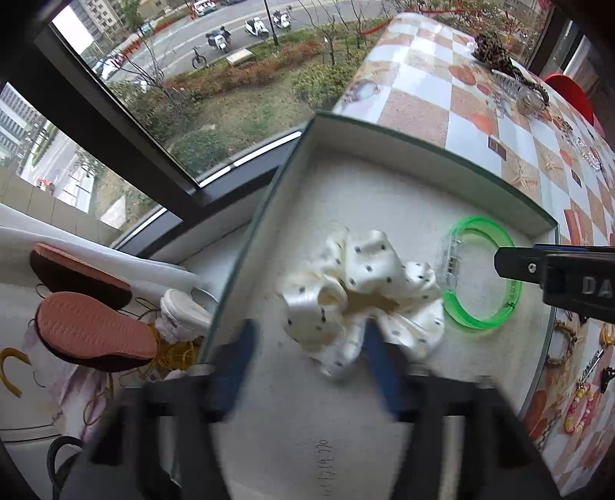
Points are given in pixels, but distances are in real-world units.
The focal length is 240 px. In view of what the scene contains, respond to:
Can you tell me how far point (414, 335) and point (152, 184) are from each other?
571 mm

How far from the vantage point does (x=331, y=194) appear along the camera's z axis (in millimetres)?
163

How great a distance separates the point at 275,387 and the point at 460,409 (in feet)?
0.375

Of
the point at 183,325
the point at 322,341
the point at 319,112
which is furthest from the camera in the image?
the point at 183,325

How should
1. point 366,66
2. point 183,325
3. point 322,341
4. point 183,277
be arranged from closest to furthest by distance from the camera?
point 322,341, point 366,66, point 183,325, point 183,277

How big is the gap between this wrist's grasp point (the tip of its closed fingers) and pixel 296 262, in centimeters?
4.3

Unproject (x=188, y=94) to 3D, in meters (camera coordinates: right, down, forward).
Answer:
(-1.132, -1.571, 1.583)

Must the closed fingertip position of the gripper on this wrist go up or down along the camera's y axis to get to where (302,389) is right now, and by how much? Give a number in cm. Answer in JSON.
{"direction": "down", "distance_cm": 4.6}

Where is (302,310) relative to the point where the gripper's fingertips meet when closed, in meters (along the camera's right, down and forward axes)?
(-0.003, -0.014, -0.026)

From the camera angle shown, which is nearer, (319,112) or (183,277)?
(319,112)

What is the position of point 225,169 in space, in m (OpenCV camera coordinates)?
(-0.252, -0.279, 0.639)

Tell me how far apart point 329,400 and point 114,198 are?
215.8 centimetres

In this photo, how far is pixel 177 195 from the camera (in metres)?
0.518

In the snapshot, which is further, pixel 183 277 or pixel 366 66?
pixel 183 277

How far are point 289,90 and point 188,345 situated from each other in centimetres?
170.9

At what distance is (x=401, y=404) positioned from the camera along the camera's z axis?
6.4 cm

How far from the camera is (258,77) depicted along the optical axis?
1476mm

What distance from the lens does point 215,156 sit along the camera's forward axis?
51.56 inches

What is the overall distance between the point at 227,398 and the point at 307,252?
105mm

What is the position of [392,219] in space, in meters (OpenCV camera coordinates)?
(0.056, -0.030, 0.154)

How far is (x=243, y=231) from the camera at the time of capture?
79.1 cm

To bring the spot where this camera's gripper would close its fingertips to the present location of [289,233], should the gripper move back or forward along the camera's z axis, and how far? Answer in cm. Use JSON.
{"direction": "forward", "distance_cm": 2.9}

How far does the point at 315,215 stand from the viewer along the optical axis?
0.161m

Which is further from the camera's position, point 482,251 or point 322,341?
point 482,251

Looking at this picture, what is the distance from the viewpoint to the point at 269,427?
0.132m

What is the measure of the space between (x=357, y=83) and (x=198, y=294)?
2.439 ft

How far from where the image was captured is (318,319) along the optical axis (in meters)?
0.109
